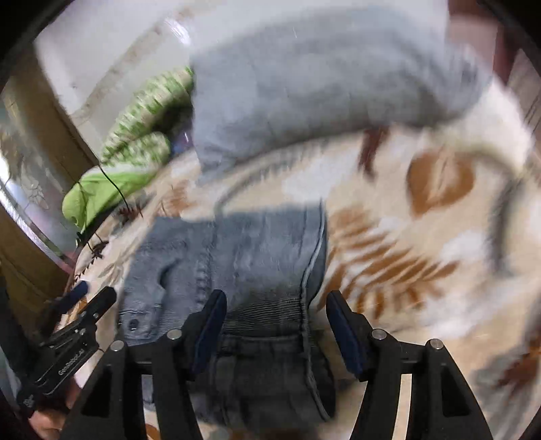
Find the distance between the point at (410, 329) and the camera. 0.118 meters
Find the distance between the point at (427, 213) and the camera. 0.185 meters
Find the distance between the point at (317, 190) and the camera. 0.267 meters
Find the distance between the point at (145, 97) and the camera. 0.399 meters
Find the distance between the point at (300, 224) and the camera. 0.171 meters
